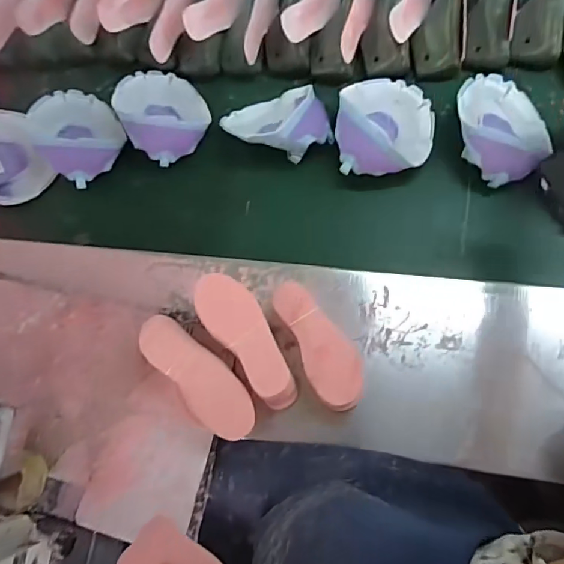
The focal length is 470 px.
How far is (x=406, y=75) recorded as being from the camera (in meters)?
0.708

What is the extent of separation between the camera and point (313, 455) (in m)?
0.569

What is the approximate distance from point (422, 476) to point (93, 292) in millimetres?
500

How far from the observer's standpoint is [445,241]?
65.5cm

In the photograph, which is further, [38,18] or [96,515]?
[38,18]

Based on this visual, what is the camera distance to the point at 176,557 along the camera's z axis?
0.487 metres

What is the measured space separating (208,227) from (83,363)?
0.261m

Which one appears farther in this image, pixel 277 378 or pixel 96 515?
pixel 96 515

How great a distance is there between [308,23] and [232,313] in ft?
1.518

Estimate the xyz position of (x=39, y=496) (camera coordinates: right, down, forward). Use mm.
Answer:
(-315, 279, 599)

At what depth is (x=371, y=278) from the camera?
25.05 inches

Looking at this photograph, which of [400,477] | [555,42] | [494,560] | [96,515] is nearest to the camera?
[494,560]

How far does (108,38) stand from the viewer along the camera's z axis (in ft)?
2.538

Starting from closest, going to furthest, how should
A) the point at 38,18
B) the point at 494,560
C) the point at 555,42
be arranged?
the point at 494,560, the point at 555,42, the point at 38,18

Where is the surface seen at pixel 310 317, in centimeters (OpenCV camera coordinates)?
(3.5, 4.4, 57.1)

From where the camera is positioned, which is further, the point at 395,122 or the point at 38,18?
the point at 38,18

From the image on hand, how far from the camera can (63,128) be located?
740mm

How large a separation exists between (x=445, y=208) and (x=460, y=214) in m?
0.022

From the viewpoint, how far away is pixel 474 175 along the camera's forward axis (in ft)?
2.158

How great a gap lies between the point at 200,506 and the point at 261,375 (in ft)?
0.686

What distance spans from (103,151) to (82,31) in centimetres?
19.8

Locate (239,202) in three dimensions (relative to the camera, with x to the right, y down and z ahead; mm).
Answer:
(-62, -117, 717)

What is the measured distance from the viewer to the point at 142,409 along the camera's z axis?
62.1 centimetres
